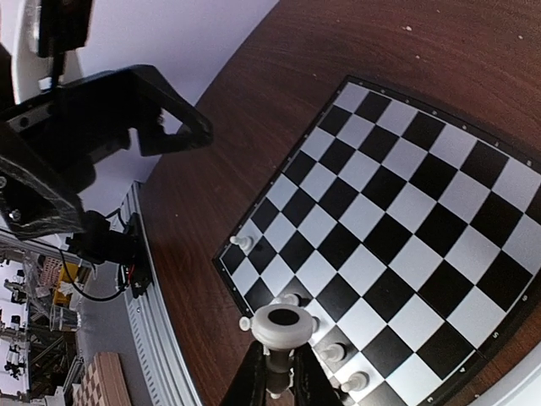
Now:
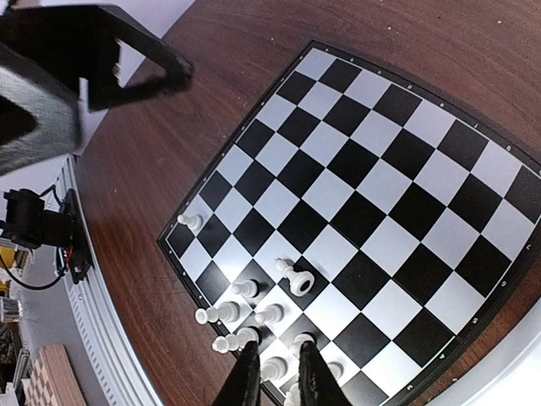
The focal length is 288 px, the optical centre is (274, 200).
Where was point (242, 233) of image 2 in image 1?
[286, 253]
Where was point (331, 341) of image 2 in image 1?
[360, 351]
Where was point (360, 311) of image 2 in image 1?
[387, 324]
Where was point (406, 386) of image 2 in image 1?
[426, 399]
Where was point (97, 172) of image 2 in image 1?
[160, 198]
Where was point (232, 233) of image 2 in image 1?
[277, 253]
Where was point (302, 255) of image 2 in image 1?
[337, 271]
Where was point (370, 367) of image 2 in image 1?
[393, 378]
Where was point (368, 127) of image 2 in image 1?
[398, 153]
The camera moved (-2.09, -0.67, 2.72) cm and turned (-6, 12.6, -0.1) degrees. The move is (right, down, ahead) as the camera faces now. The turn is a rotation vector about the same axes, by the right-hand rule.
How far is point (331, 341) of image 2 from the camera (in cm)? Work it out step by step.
Same point in image 1: (360, 351)
Lens distortion: too large to triangulate
Depth ≈ 19.2 cm
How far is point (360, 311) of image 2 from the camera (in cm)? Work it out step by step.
Same point in image 1: (387, 324)
Lens distortion: too large to triangulate
Depth ≈ 18.8 cm
